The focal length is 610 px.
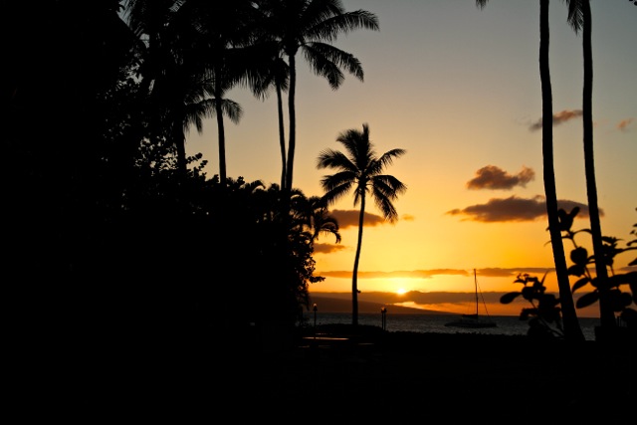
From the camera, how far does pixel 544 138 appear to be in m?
18.6

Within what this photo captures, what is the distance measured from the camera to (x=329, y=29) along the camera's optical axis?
3070cm

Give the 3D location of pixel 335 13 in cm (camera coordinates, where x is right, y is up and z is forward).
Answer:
(87, 999, 3061)

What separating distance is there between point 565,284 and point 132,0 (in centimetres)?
1895

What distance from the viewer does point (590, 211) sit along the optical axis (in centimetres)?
1778

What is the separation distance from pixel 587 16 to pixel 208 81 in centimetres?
1853

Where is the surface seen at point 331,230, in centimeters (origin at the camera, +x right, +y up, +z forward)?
(107, -143, 4862)

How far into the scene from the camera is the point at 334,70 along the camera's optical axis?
3167cm

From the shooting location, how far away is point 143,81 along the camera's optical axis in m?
13.8

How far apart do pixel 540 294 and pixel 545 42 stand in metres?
18.5

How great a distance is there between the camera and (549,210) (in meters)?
17.5

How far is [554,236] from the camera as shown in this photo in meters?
16.3

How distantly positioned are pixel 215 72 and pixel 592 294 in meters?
28.6

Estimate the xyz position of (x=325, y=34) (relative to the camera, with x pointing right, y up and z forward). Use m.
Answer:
(0.38, 9.02, 30.86)

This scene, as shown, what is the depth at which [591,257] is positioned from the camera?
2682 millimetres

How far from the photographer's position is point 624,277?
7.86ft

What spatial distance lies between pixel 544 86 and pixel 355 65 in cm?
1408

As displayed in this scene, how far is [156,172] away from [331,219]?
118 ft
